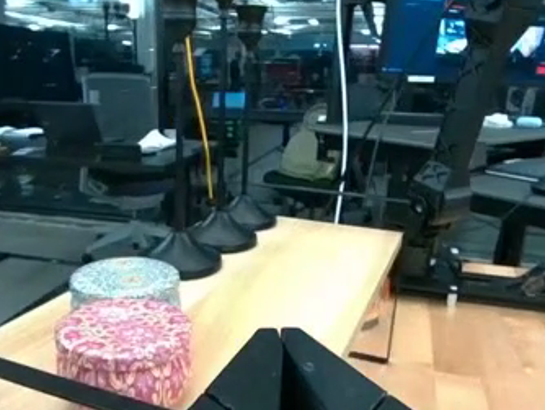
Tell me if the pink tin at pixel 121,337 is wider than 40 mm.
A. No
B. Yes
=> B. Yes
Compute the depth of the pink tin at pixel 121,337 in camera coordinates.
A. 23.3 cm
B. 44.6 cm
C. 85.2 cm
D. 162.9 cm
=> A. 23.3 cm
